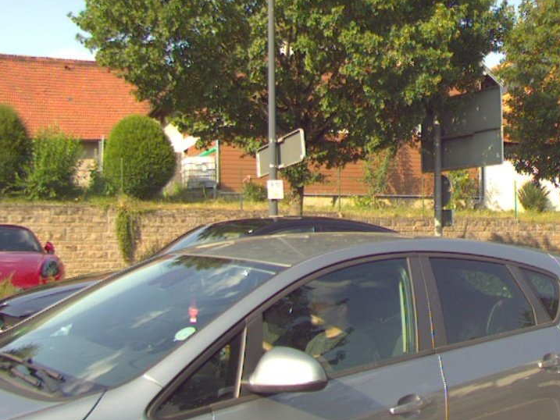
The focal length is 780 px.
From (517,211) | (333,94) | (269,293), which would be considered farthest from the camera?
(517,211)

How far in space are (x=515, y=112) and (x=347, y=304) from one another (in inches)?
633

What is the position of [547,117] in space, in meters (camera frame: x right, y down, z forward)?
(6.52, -2.18, 18.28)

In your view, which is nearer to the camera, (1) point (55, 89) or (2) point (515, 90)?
(2) point (515, 90)

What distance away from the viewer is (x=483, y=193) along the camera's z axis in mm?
29145

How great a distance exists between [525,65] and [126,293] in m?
15.8

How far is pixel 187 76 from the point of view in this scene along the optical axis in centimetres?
1470

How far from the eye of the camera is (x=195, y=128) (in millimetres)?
13742

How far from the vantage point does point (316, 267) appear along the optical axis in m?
2.98

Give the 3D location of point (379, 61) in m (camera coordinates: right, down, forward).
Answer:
(1.53, -2.17, 11.69)

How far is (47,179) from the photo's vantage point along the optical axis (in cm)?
2248

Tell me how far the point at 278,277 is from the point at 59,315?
3.99 feet

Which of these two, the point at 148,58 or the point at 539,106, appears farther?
the point at 539,106

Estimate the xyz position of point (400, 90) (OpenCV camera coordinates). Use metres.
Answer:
(1.92, -1.82, 12.13)

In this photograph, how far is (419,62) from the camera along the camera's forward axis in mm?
12041

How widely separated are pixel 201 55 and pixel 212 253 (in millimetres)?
9480

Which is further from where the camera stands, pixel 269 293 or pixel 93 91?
pixel 93 91

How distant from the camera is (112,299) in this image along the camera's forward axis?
369cm

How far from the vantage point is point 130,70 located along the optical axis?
13345mm

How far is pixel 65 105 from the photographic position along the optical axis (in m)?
40.9

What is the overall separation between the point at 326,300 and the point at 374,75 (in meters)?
9.02

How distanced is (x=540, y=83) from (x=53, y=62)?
3331 centimetres

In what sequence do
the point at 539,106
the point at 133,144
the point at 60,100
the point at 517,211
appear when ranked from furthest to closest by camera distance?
the point at 60,100
the point at 517,211
the point at 133,144
the point at 539,106
